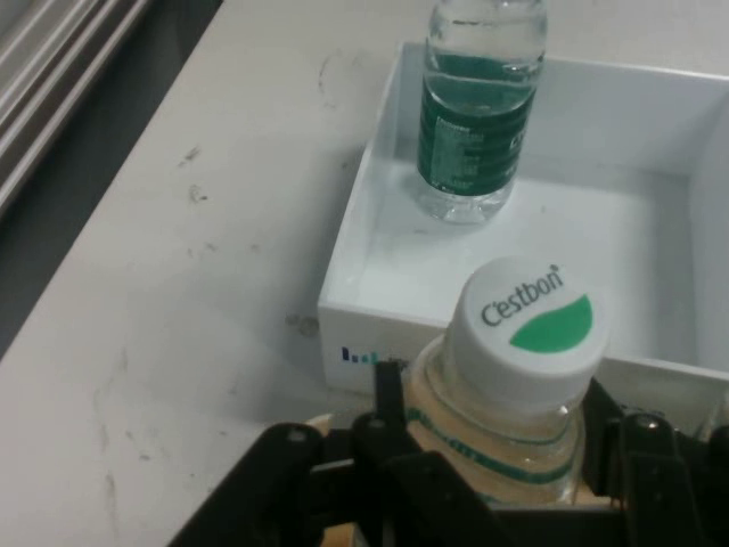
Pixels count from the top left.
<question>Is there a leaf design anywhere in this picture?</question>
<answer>Yes, there is a green leaf printed on a white bottle cap.</answer>
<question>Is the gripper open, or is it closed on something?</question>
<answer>The gripper appears to be closed around a bottle with a white cap.</answer>
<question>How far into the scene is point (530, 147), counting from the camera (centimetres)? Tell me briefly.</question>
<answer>Depth: 45.8 centimetres.</answer>
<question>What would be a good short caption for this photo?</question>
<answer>Robot gripper holding a bottle near a white box</answer>
